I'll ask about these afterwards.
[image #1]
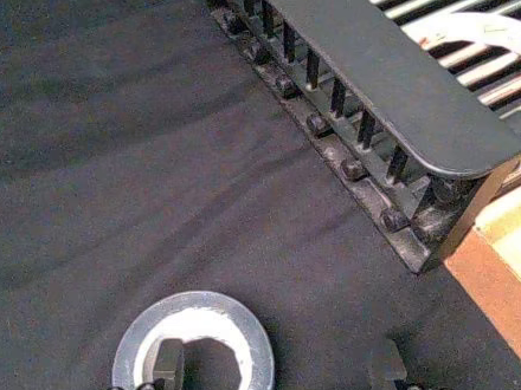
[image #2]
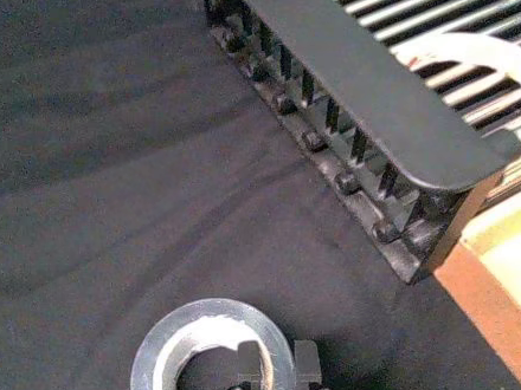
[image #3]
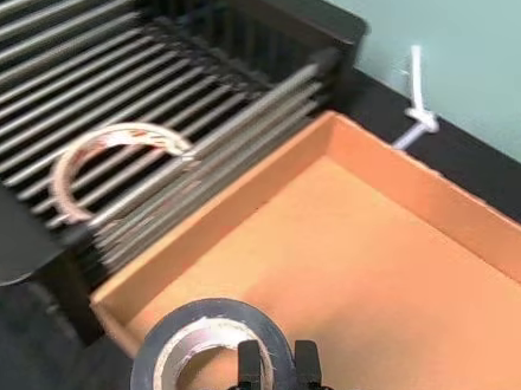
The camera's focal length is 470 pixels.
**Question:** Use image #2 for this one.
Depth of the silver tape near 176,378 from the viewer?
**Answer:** Approx. 18.6 centimeters

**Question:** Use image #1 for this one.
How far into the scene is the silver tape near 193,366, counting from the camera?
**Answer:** Approx. 18.7 centimeters

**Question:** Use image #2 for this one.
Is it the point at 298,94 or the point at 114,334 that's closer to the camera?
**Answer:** The point at 114,334

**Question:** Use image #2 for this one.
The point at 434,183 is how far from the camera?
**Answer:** Approx. 13.8 centimeters

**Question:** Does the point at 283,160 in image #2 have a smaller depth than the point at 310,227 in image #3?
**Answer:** Yep

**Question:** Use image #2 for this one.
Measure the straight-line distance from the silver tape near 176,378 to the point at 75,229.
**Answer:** Approx. 9.9 centimeters

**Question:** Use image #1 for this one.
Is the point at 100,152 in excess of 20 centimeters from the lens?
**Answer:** Yep

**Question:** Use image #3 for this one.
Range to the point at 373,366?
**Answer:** Approx. 24.8 centimeters

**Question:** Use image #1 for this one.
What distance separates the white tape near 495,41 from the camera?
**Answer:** Approx. 25.7 centimeters

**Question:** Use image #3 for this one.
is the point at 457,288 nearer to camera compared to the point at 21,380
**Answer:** Nope

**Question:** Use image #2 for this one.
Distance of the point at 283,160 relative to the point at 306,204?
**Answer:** Approx. 3.1 centimeters

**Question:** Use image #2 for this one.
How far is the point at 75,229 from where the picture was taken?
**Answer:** Approx. 24.0 centimeters

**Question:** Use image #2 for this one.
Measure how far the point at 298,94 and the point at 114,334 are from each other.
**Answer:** Approx. 15.3 centimeters

